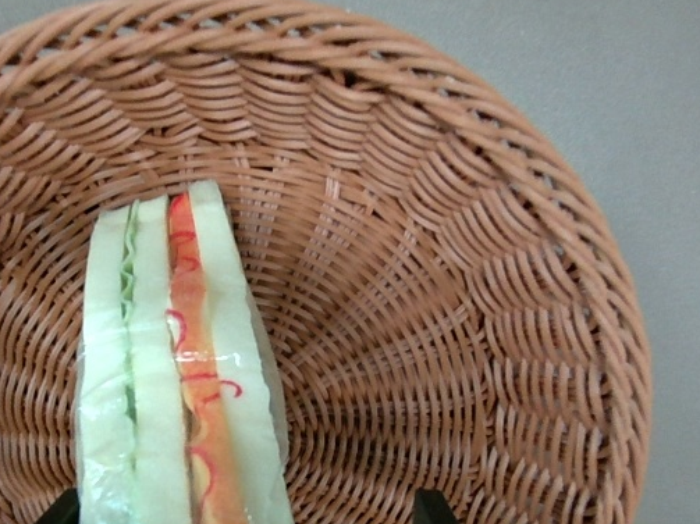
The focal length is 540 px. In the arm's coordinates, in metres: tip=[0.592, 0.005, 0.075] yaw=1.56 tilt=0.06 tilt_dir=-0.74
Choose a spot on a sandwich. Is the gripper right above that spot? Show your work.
Sandwich: at (183, 430)
Going straight down, the gripper lands at: (258, 498)
Gap right in the image ≈ -0.016 m
Gap up in the image ≈ 0.032 m
Image right, in the arm's axes = (cos(yaw), sin(yaw)) = (cos(1.56), sin(1.56)) = (0.011, 1.000)
Image up, in the arm's axes = (-sin(yaw), cos(yaw)) = (-1.000, 0.011)
Move = gap right × image right + gap up × image up = -0.016 × (0.011, 1.000) + 0.032 × (-1.000, 0.011) = (-0.032, -0.016) m
New position = tip + move = (0.592, 0.005) + (-0.032, -0.016) = (0.560, -0.011) m
Distance to move = √((-0.032)² + (-0.016)²) = 0.036 m
Lined up (within 0.02 m)? 0.036 ≥ 0.02, so no
